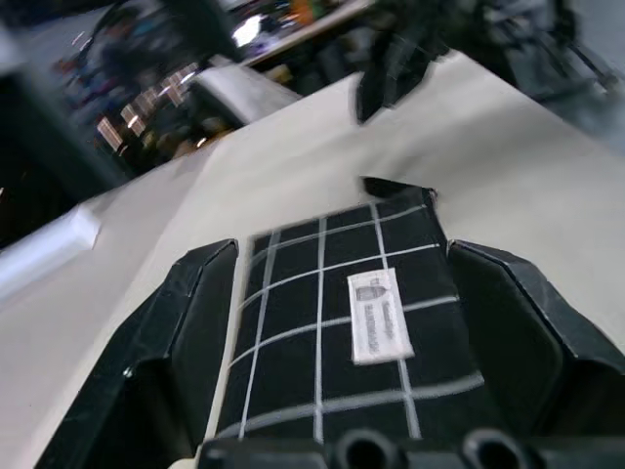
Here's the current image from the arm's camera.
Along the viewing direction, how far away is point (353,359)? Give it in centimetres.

17.5

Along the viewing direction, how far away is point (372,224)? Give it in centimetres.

25.4

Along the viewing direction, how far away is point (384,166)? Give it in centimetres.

31.7

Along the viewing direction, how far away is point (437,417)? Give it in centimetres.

14.0

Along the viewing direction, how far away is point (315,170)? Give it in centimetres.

37.8

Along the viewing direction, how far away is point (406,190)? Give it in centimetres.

26.9

